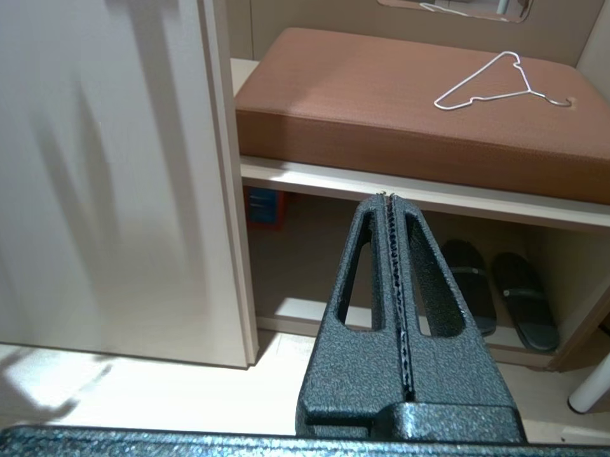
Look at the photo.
Is it the case that the point at (199, 374) is closer to the camera than the point at (183, 110)? (Y/N)
=> N
Point to a brown cushion. Write "NOT_FOUND" for anything that's not in the picture.
=> (396, 120)
